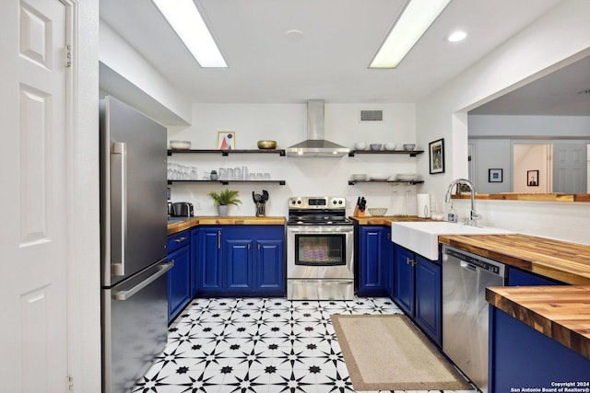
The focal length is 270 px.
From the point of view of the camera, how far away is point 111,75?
2107 millimetres

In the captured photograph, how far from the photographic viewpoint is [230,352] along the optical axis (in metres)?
2.06

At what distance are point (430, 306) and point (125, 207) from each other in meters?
2.26

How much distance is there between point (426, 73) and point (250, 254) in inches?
107

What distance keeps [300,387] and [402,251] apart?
61.5 inches

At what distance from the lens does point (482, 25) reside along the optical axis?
1.95 m

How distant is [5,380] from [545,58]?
3302 mm

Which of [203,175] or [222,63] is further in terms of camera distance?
[203,175]

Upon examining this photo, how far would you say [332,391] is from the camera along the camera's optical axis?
1652 mm

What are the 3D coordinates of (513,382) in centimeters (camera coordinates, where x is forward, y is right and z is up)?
(87, 71, -60)

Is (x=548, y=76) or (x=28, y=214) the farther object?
(x=548, y=76)

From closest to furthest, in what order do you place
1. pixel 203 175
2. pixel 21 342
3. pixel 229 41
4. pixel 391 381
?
pixel 21 342 → pixel 391 381 → pixel 229 41 → pixel 203 175

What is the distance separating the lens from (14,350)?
3.27 ft

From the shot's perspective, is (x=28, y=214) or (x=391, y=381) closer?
(x=28, y=214)

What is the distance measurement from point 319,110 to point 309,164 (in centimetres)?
73

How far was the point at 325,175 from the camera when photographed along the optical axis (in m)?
3.76

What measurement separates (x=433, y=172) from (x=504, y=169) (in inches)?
81.5

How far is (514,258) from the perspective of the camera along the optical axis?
4.27 ft

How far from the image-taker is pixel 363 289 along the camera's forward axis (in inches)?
124

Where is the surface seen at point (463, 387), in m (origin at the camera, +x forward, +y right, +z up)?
(1.69, 1.06, -1.20)

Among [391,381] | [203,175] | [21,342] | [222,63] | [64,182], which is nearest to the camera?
[21,342]

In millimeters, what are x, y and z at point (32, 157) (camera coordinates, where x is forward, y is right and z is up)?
(1079, -1058, 156)

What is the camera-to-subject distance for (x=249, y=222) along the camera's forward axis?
309 centimetres
